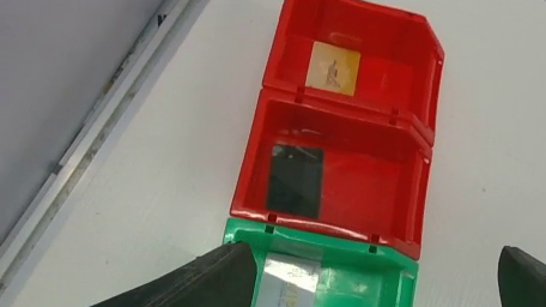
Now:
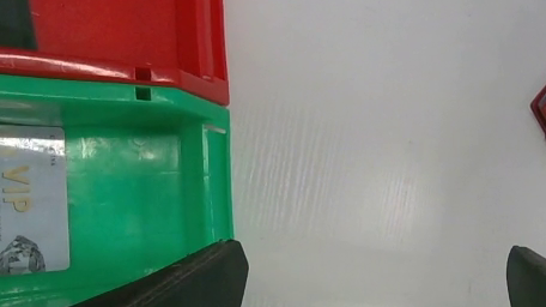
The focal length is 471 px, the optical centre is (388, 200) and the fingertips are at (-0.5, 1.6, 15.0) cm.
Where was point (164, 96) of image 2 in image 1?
[382, 251]
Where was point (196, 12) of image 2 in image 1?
[409, 202]
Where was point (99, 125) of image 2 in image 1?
[340, 263]
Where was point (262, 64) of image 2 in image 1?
[445, 234]
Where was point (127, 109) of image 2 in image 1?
[359, 256]
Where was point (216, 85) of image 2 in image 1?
[413, 247]
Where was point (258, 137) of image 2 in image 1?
[434, 284]
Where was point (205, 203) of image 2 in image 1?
out of view
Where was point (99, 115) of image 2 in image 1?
[343, 258]
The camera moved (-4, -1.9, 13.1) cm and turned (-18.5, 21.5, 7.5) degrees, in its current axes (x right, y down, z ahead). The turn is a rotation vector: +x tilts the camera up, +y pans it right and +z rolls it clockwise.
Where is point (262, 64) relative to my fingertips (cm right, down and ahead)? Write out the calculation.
In image 1: (445, 234)
Lens distortion: small, but there's too little parallax to triangulate reliably
Estimated depth ≈ 35.2 cm
Right of the camera = (x - centre x) * depth / focal length = (262 - 388) * 35.2 / 471 = -9.4 cm
Down from the camera = (y - centre y) * depth / focal length = (64 - 200) * 35.2 / 471 = -10.2 cm
From the fingertips = (right, down, depth) - fingertips = (-9.4, -10.2, 35.2) - (-0.5, 1.6, 15.0) = (-8.9, -11.8, 20.2) cm
If I closed now, would that point be between the fingertips? no
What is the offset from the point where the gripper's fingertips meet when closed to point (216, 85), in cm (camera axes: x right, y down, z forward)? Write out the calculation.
In image 1: (413, 247)
Lens distortion: small, but there's too little parallax to triangulate reliably
Estimated depth ≈ 28.5 cm
Right of the camera = (x - centre x) * depth / focal length = (216 - 388) * 28.5 / 471 = -10.4 cm
Down from the camera = (y - centre y) * depth / focal length = (85 - 200) * 28.5 / 471 = -7.0 cm
From the fingertips = (right, down, depth) - fingertips = (-10.4, -7.0, 28.5) - (-0.5, 1.6, 15.0) = (-9.9, -8.6, 13.5) cm
If I closed now, would that point be between the fingertips? no
